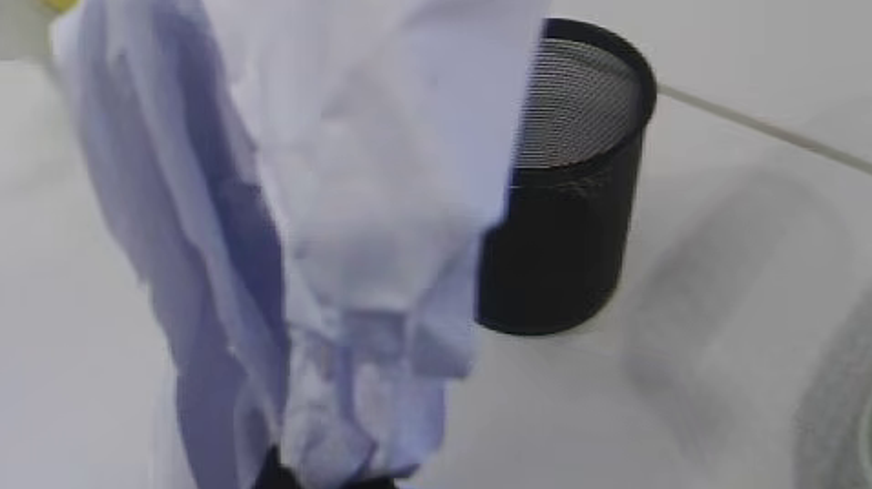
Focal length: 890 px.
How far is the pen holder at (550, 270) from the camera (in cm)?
35.4
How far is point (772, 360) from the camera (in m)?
0.355
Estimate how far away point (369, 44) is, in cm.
9.1
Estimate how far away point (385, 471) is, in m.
0.104
